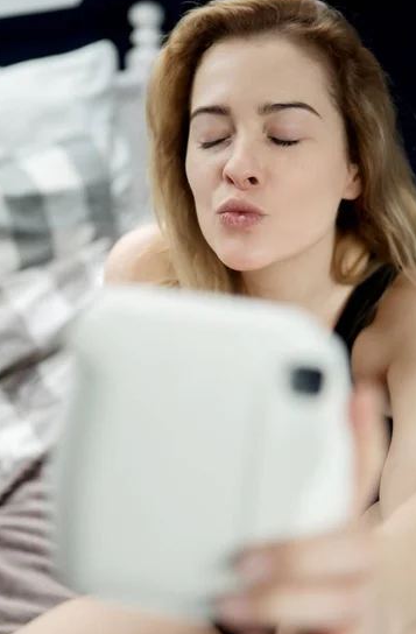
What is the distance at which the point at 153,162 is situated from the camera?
3.24ft

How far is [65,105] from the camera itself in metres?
1.61

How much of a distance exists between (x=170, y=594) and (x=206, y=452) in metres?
0.08

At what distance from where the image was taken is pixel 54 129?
5.24ft

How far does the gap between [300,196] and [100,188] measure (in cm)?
84

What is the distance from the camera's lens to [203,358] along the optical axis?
381 mm

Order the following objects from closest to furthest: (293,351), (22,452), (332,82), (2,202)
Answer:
1. (293,351)
2. (332,82)
3. (22,452)
4. (2,202)

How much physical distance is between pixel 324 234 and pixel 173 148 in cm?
22

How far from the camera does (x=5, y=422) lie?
1.23 meters

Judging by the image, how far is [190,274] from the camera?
3.16 feet

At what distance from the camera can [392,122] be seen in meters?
0.95

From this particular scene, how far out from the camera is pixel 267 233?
2.50 ft

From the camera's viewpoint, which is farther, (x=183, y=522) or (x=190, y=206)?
(x=190, y=206)

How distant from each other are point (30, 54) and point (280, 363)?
62.3 inches

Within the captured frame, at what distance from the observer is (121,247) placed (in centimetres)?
112

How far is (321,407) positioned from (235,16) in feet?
1.97

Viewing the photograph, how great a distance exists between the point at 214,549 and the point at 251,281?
1.85ft

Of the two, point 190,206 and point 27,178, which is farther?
point 27,178

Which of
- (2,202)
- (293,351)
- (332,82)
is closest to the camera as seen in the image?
(293,351)

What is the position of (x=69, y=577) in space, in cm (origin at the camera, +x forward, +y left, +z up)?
(42, 7, -14)

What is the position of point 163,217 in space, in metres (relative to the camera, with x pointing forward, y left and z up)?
(0.99, 0.05, 0.12)

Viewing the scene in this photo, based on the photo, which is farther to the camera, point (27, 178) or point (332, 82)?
point (27, 178)

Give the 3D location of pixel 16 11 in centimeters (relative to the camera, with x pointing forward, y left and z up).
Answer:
(171, 40, 64)
